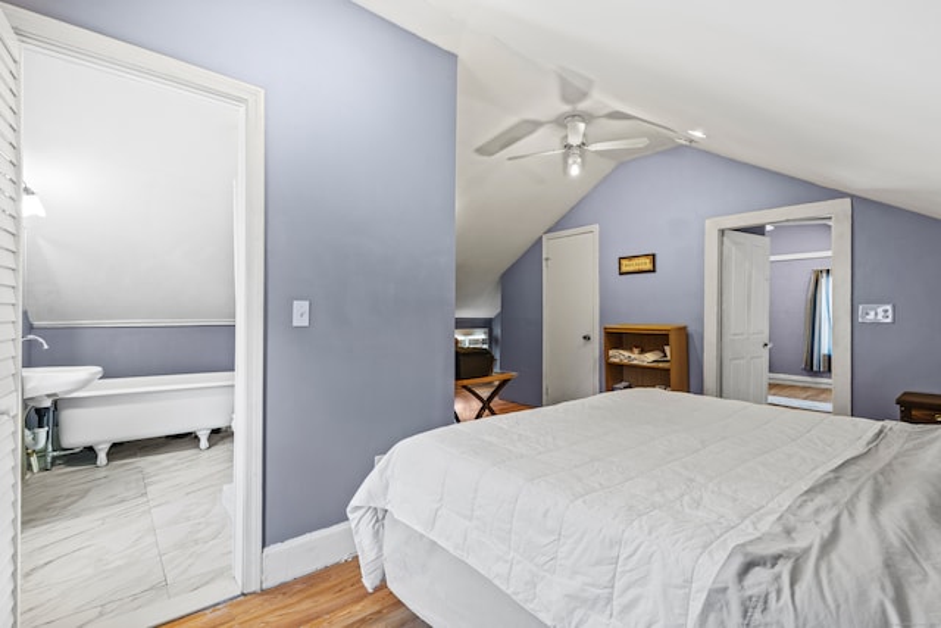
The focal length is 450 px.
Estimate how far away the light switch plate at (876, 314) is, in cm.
312.5
